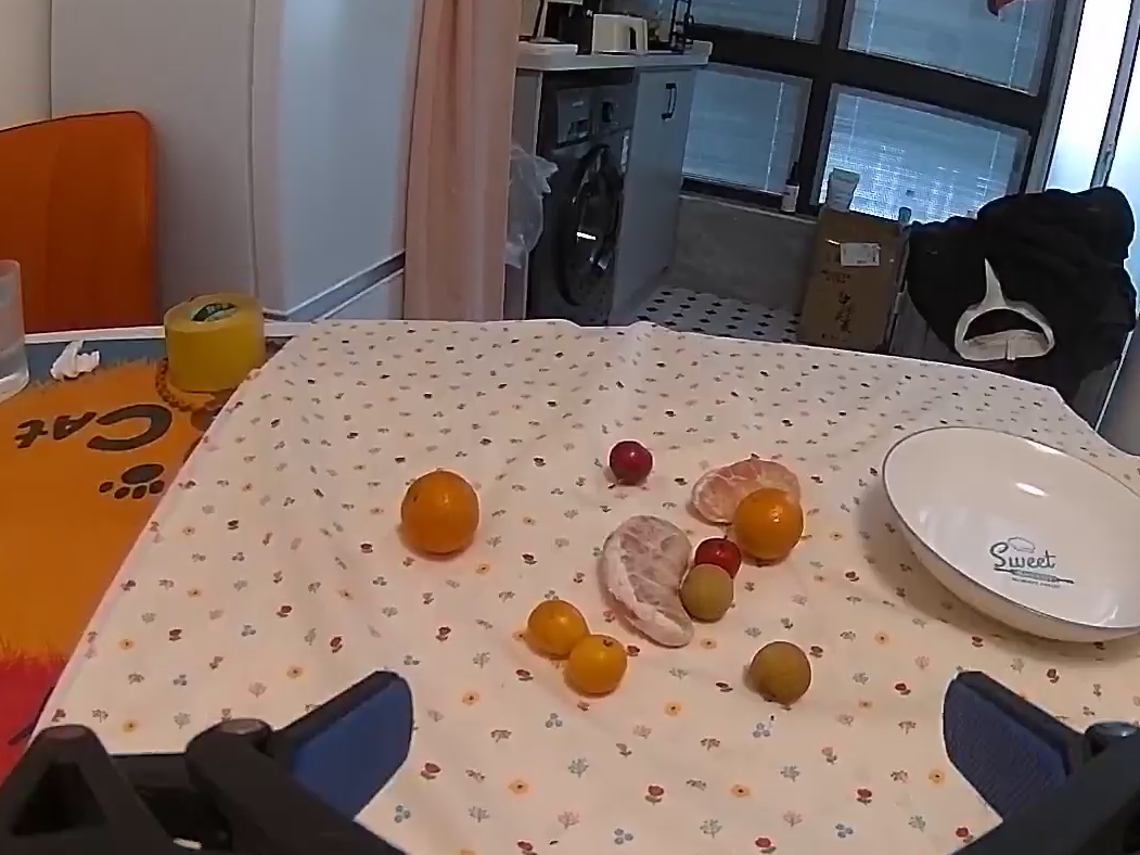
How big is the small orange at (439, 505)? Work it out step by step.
Physical size ~ 4.2 cm
Endpoints: (439, 470), (439, 554)
Size in pixels = 554 - 470 = 84 px
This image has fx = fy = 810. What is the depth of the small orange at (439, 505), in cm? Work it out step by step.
Depth = focal length * physical size / size in pixels = 810 * 4.2 / 84 = 40.5 cm
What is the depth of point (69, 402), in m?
0.476
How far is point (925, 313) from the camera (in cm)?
134.9
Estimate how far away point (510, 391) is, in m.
0.565
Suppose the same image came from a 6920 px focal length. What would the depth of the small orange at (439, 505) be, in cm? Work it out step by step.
Depth = focal length * physical size / size in pixels = 6920 * 4.2 / 84 = 346.0 cm
